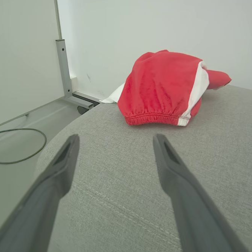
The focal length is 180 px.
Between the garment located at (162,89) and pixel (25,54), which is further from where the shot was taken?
Pixel (25,54).

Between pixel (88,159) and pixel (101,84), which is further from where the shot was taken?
Pixel (101,84).

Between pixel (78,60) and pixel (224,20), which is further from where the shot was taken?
Pixel (78,60).

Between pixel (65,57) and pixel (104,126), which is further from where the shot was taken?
Pixel (65,57).

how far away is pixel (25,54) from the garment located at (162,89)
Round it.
About 69 centimetres.

